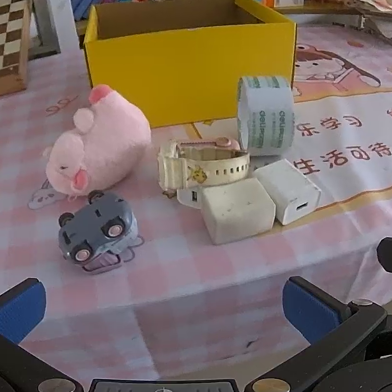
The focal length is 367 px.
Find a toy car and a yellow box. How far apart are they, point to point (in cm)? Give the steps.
Toy car: pixel (97, 228), depth ≈ 25.7 cm
Yellow box: pixel (189, 69), depth ≈ 38.5 cm
Gap across the image ≈ 17.7 cm
Depth gap = 38.5 - 25.7 = 12.8 cm
Total distance = sqrt(gap across the image^2 + depth gap^2) = sqrt(17.7^2 + 12.8^2) = 21.8 cm
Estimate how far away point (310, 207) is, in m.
0.304
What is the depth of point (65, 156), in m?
0.310
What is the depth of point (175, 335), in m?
0.288
